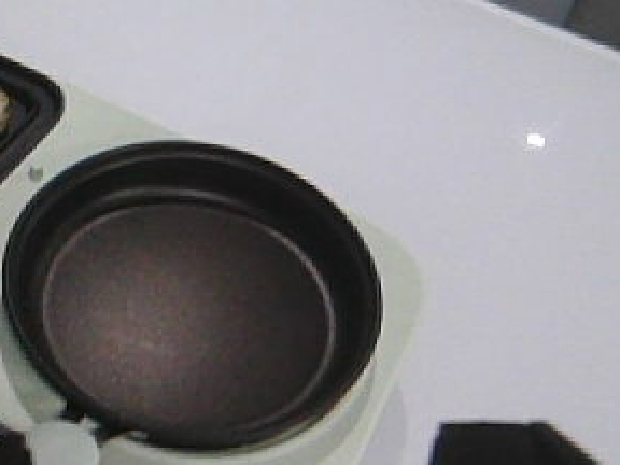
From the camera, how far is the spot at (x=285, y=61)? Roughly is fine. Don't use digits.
sixty-nine centimetres
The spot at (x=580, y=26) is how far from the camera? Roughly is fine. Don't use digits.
one hundred twenty-five centimetres
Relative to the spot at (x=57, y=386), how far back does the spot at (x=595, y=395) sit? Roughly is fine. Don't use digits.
sixteen centimetres
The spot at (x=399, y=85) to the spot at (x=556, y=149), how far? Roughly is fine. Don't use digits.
eleven centimetres
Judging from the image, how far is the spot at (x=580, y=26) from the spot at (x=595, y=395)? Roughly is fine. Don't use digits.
seventy-seven centimetres
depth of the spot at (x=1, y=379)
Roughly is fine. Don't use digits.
forty-two centimetres
